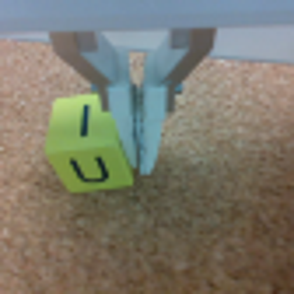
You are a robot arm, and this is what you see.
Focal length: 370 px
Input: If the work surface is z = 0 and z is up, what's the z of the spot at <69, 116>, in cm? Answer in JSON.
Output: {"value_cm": 4.1}
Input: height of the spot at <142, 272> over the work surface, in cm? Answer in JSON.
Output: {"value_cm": 0.0}
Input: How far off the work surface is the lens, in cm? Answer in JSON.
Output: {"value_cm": 16.1}
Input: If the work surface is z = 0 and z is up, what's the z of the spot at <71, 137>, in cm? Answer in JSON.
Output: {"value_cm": 4.0}
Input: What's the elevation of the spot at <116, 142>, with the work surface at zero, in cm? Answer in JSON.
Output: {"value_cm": 3.7}
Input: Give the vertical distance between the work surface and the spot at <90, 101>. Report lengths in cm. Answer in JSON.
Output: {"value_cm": 4.2}
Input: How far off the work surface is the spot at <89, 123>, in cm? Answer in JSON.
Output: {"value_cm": 4.1}
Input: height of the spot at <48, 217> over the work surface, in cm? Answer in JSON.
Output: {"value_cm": 0.0}
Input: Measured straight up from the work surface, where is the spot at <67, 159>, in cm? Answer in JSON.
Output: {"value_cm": 3.3}
